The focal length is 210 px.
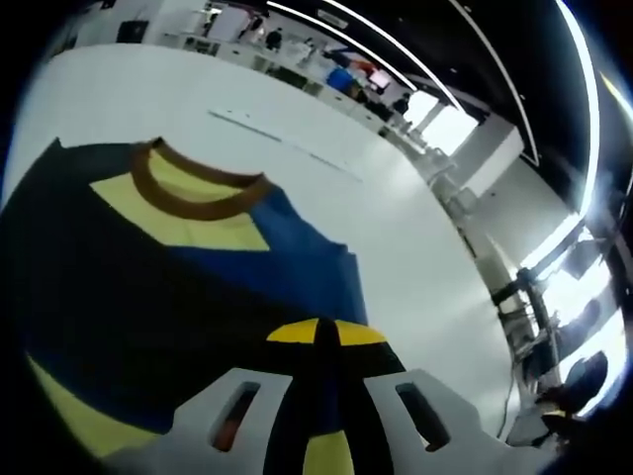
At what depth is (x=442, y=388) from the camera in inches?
1.88

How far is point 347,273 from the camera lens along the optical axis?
0.185m

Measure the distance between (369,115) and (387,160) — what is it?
5.705ft

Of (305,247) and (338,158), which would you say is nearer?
(305,247)

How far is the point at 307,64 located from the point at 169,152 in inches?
88.06

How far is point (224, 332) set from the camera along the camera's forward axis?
0.102 metres

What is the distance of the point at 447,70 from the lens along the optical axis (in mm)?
3138

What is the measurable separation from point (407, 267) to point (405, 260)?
0.039 feet

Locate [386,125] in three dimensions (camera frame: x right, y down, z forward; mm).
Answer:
(703, -1218, 2115)

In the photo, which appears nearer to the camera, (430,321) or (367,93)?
(430,321)

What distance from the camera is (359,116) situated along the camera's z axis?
1.989 m

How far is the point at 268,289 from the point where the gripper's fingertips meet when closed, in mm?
38

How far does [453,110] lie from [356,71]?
3327 millimetres

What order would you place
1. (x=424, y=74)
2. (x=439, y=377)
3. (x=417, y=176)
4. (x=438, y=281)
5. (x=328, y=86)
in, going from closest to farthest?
1. (x=439, y=377)
2. (x=438, y=281)
3. (x=417, y=176)
4. (x=328, y=86)
5. (x=424, y=74)

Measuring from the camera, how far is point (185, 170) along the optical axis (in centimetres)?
15.2

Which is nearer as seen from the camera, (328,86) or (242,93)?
(242,93)

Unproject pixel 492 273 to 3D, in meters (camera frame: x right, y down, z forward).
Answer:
(1.586, 0.399, 1.493)

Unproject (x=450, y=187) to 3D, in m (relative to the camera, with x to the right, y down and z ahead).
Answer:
(1.988, -0.696, 2.844)

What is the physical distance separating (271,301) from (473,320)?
1.200 ft

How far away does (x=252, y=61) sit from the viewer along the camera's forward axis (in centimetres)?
148.5

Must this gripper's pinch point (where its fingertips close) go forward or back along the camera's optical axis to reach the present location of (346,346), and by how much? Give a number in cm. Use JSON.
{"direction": "back", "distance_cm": 4.3}

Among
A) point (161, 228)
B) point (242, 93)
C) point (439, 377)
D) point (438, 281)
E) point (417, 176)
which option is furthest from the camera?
point (417, 176)

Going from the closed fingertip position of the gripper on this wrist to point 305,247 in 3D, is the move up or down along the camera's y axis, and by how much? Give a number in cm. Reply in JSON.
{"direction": "up", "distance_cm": 3.7}

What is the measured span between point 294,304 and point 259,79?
722mm

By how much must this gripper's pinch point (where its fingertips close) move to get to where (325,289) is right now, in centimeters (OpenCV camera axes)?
(0.3, -0.5, 3.6)

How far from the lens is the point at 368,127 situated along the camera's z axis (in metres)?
2.088

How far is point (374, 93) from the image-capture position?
11.648ft
